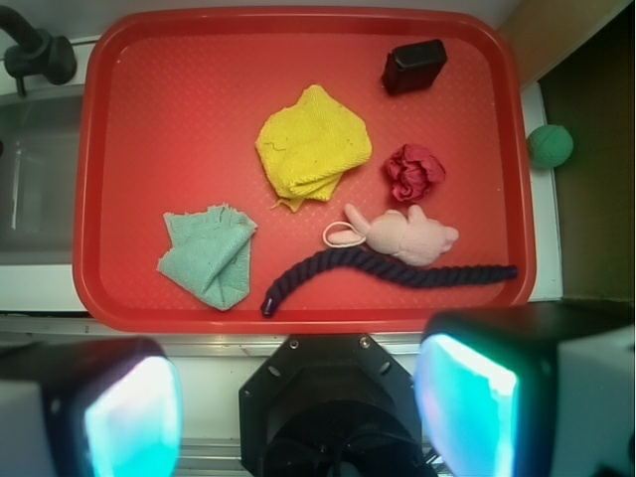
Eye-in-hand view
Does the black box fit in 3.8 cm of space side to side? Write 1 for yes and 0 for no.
0

